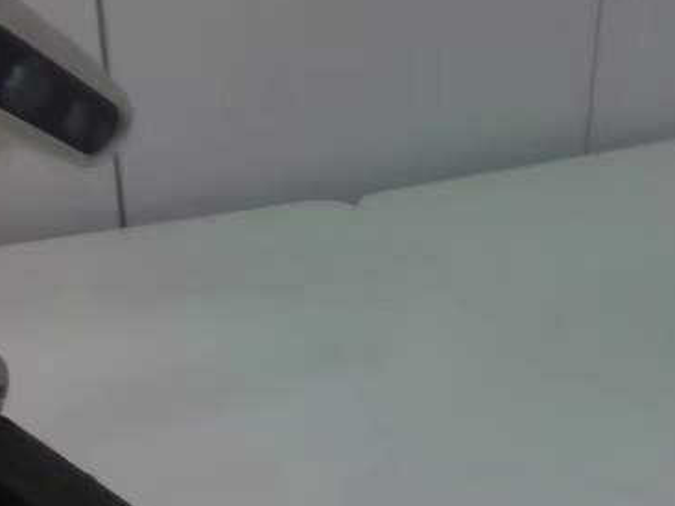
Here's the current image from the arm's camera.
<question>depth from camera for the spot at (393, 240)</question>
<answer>760 mm.</answer>
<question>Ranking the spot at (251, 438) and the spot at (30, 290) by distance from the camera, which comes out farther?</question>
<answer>The spot at (30, 290).</answer>
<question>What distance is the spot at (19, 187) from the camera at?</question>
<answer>767 mm.</answer>
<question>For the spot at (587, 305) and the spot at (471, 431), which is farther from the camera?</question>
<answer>The spot at (587, 305).</answer>
